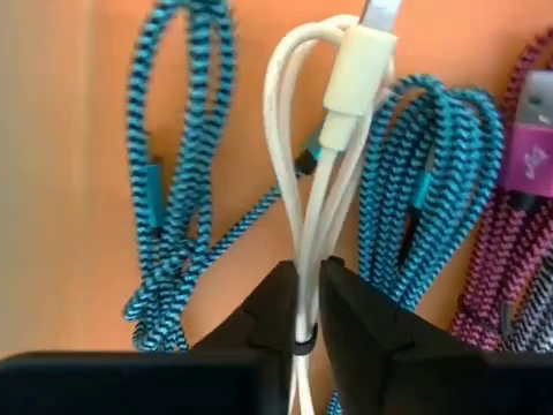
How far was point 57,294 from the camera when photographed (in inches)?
4.80

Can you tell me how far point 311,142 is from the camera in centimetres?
10.2

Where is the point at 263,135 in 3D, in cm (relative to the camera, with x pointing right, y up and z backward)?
(-0.4, 2.1, -10.7)

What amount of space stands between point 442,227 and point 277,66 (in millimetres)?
61

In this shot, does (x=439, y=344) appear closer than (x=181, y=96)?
Yes

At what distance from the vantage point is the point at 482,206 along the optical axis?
100 mm

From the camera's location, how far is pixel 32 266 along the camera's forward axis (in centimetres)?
11.7

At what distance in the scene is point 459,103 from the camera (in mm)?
90

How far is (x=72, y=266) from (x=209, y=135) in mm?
66

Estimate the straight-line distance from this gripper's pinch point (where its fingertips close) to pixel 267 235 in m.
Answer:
0.017

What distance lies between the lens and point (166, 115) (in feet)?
0.335

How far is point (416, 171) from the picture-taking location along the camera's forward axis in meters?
0.102

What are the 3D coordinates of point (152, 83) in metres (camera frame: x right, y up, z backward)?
(-0.033, 0.033, -0.099)

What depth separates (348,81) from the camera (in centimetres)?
8.4

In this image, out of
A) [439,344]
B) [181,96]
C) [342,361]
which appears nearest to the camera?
[439,344]

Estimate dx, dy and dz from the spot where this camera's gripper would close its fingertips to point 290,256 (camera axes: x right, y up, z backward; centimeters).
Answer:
(-0.4, 0.3, -1.2)

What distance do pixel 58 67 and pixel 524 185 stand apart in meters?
0.125

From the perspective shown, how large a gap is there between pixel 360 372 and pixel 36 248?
10.4 centimetres

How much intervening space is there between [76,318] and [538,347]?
0.152m

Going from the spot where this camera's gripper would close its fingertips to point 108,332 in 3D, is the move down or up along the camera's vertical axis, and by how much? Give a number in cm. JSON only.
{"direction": "down", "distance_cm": 2.5}

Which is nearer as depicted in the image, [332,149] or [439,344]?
[439,344]

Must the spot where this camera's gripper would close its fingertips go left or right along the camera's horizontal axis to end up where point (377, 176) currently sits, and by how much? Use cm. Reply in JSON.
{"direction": "right", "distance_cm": 2.0}

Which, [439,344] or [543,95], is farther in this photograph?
[543,95]

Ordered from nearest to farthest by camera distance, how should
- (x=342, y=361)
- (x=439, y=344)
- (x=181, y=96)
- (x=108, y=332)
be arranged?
(x=439, y=344) < (x=342, y=361) < (x=181, y=96) < (x=108, y=332)

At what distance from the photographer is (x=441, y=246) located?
104 mm

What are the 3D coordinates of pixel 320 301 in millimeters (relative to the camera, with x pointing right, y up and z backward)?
(12, -25, -99)

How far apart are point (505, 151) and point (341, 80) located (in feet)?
0.163
